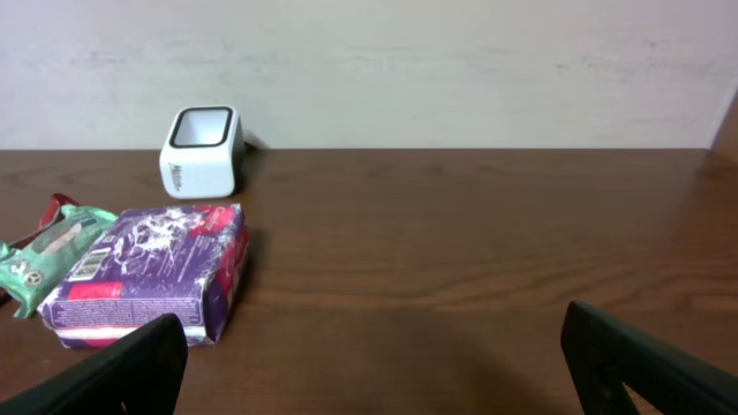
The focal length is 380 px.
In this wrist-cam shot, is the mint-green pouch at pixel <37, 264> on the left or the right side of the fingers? left
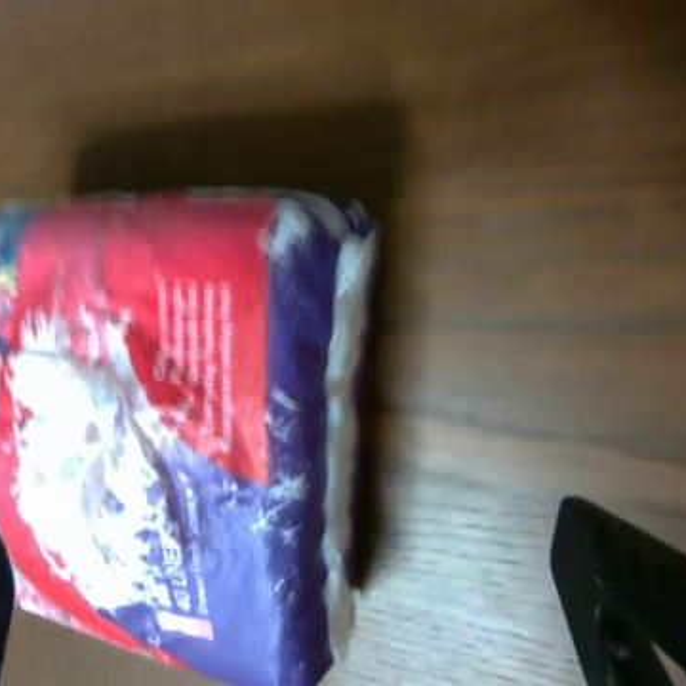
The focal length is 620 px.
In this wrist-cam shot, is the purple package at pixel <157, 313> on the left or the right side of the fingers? left
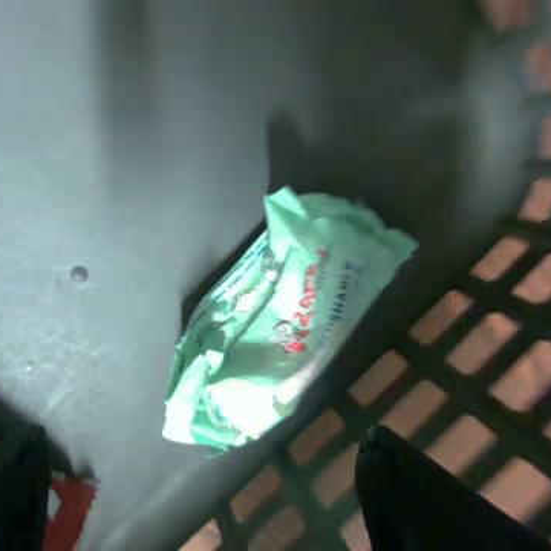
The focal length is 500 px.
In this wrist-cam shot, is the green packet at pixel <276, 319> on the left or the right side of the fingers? right
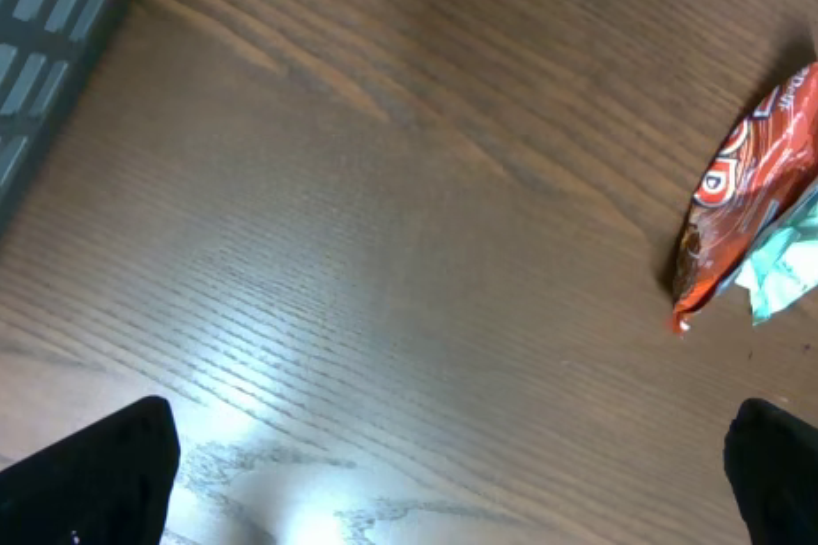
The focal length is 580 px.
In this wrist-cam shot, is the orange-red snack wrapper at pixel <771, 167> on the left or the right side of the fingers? right
